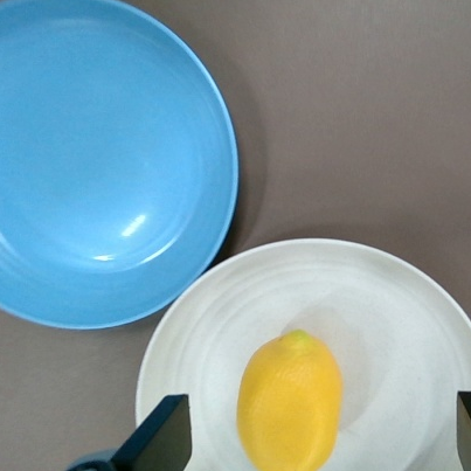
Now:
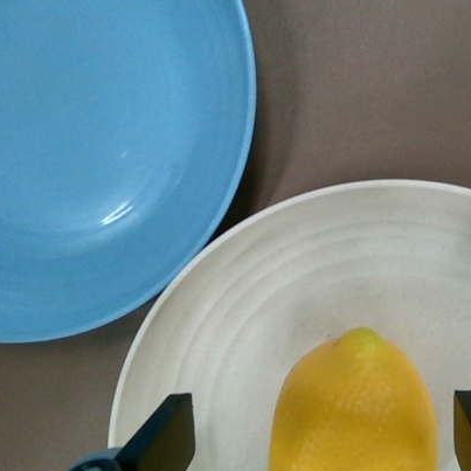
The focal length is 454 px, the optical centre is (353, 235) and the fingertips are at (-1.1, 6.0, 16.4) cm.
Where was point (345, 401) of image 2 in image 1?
[281, 373]
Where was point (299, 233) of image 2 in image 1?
[264, 265]
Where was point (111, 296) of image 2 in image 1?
[139, 301]
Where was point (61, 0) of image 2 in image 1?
[106, 101]
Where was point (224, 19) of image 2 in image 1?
[218, 120]
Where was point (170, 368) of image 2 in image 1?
[176, 349]
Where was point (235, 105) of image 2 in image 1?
[225, 179]
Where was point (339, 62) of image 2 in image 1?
[296, 151]
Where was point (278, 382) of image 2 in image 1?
[247, 360]
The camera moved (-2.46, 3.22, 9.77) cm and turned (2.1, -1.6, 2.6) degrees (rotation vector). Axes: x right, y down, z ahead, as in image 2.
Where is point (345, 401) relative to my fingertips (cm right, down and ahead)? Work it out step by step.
Same point in image 1: (281, 373)
Lens distortion: small
Without the rotation = (281, 373) rotated by (-2.1, 1.6, -2.6) degrees = (300, 394)
Parallax in x = 300 − 345 = -45 px
Pixels from centre = 300 − 353 = -53 px
Depth = (focal length × move right − pixels from centre × move ahead) ÷ parallax = (454 × (-2.46) − (-53) × 9.77) ÷ (-45) = (-1116.84 − (-517.81)) ÷ (-45) = -599.03 ÷ (-45) = 13.3 cm
Right of the camera = (x − centre x) × depth ÷ focal length = (345 − 353) × 13.3 ÷ 454 = -0.2 cm
Down from the camera = (y − centre y) × depth ÷ focal length = (401 − 235) × 13.3 ÷ 454 = 4.9 cm
Offset = (right, down, depth) − fingertips = (-0.2, 4.9, 13.3) − (-1.1, 6.0, 16.4) = (0.9, -1.1, -3.1) cm
Would closing now pinch that exact spot? maybe
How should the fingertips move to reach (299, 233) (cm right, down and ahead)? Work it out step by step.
Same point in image 1: (264, 265)
Lens distortion: small
Without the rotation = (264, 265) rotated by (-2.1, 1.6, -2.6) degrees = (279, 285)
Parallax in y = 285 − 233 = 52 px
Pixels from centre = 285 − 235 = 50 px
Depth = (focal length × move down − pixels from centre × move ahead) ÷ parallax = (454 × 3.22 − 50 × 9.77) ÷ 52 = (1461.88 − 488.5) ÷ 52 = 973.38 ÷ 52 = 18.7 cm
Right of the camera = (x − centre x) × depth ÷ focal length = (299 − 353) × 18.7 ÷ 454 = -2.2 cm
Down from the camera = (y − centre y) × depth ÷ focal length = (233 − 235) × 18.7 ÷ 454 = -0.1 cm
Offset = (right, down, depth) − fingertips = (-2.2, -0.1, 18.7) − (-1.1, 6.0, 16.4) = (-1.1, -6.1, 2.3) cm
Would closing now pinch that exact spot? no
